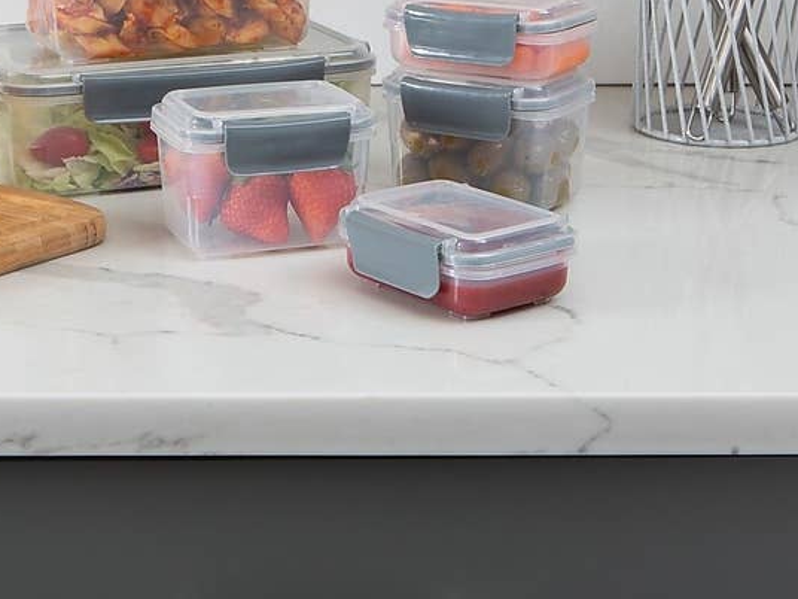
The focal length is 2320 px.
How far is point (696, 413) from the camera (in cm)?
115.0
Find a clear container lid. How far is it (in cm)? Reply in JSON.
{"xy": [140, 76], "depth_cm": 143.9}
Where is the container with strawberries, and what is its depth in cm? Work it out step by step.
Location: (261, 164)
Endpoints: (163, 182), (368, 143)
Apparent size = sqrt((368 - 163)^2 + (182 - 143)^2) = 209 px
Physical size: about 12.1 cm
Depth = focal length * physical size / apparent size = 2320 * 12.1 / 209 = 134.3 cm
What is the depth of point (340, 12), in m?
1.747
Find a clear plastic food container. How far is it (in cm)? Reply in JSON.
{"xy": [112, 102], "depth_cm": 143.8}
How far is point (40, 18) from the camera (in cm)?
148.2
